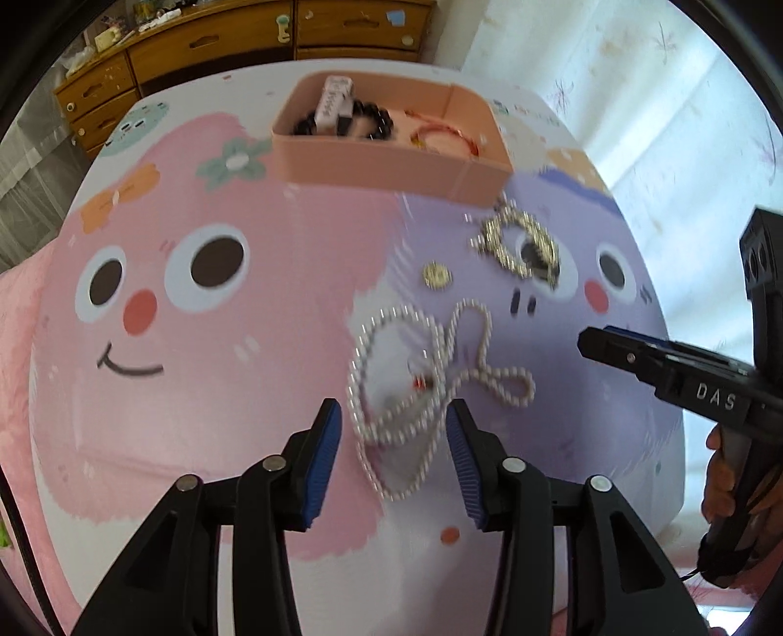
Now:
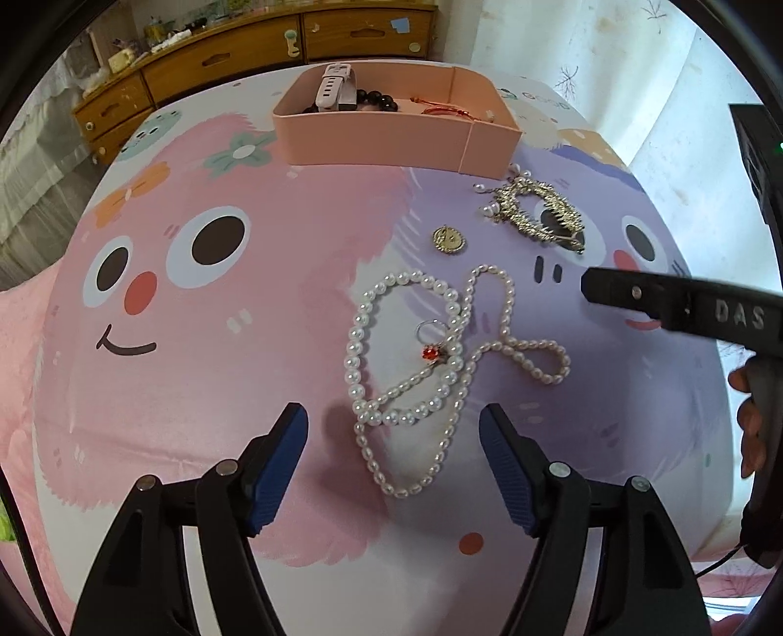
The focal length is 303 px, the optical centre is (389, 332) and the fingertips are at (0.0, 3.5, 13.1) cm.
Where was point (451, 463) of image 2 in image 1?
[434, 472]
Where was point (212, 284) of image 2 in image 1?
[215, 309]
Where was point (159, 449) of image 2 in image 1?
[175, 466]
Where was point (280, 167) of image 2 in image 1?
[276, 184]
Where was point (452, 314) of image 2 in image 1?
[437, 346]
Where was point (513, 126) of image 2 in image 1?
[505, 161]
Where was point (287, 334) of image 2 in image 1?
[293, 364]
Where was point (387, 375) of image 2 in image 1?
[381, 401]
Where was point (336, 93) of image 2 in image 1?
[336, 112]
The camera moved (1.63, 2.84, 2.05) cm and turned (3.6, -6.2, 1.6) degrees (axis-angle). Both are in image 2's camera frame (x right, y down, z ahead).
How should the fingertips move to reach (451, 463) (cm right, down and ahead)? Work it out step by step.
In image 1: (434, 472)
Lens distortion: too large to triangulate
Estimated depth ≈ 13.1 cm
Right of the camera ≈ 2.9 cm
Down from the camera ≈ 6.2 cm
From the fingertips = (right, down, depth) - fingertips = (2.9, 6.2, 13.1) - (0.0, 3.5, 13.1) = (2.9, 2.7, 0.0) cm
Would closing now pinch that exact spot? no
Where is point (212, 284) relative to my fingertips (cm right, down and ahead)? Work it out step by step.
In image 1: (215, 309)
Lens distortion: too large to triangulate
Estimated depth ≈ 16.0 cm
Right of the camera ≈ -10.8 cm
Down from the camera ≈ -2.9 cm
From the fingertips = (right, down, depth) - fingertips = (-10.8, -2.9, 16.0) - (0.0, 3.5, 13.1) = (-10.8, -6.4, 2.9) cm
Would closing now pinch that exact spot? no
